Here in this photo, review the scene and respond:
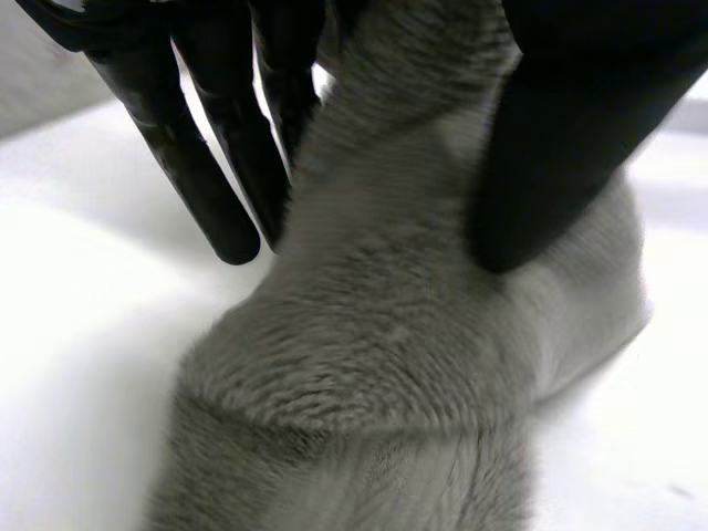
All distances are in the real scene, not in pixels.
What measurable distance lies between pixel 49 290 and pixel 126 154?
0.731 ft

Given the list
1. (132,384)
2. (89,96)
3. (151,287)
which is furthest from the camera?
(89,96)

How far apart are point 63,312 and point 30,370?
0.159 ft

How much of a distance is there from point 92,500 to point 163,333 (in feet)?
0.36

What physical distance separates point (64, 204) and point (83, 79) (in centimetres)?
27.2

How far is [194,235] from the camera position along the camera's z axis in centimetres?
38.1

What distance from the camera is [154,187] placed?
1.415 ft

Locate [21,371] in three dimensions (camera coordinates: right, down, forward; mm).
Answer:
(-201, 61, 259)

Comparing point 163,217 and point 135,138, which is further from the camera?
point 135,138

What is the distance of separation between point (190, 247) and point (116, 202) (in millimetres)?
102

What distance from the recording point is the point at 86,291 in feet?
1.03

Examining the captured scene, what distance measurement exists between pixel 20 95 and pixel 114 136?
126mm

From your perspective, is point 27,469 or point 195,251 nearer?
point 27,469

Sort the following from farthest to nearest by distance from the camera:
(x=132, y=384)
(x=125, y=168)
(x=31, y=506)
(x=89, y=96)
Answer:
(x=89, y=96), (x=125, y=168), (x=132, y=384), (x=31, y=506)

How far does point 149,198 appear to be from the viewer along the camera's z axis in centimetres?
41.5

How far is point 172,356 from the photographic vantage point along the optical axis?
0.28m

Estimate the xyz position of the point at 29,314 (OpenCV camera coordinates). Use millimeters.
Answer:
(-221, 31, 292)

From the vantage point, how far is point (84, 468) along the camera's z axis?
0.22m

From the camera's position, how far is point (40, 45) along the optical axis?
519mm

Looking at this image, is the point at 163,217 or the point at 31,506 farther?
the point at 163,217

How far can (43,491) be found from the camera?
0.21m

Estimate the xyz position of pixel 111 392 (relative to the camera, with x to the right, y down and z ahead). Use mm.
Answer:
(-145, 73, 257)

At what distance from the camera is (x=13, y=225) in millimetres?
366
